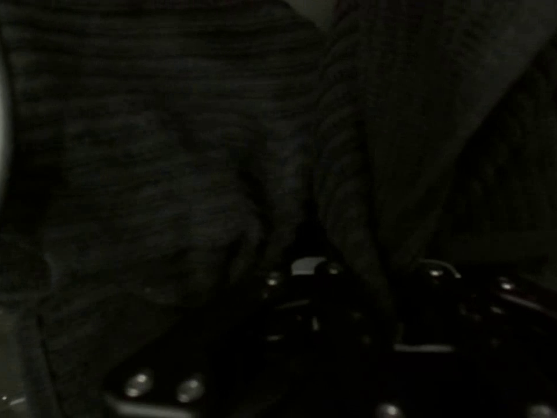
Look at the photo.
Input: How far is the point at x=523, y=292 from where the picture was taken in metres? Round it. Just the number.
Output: 0.11
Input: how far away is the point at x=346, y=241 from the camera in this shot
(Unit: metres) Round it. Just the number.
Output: 0.13
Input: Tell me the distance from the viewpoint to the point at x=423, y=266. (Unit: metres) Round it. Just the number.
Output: 0.13
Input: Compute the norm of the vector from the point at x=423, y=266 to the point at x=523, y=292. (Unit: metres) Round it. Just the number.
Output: 0.03
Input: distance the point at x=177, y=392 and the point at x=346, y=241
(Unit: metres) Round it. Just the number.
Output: 0.06
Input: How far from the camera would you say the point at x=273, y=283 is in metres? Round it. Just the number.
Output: 0.12
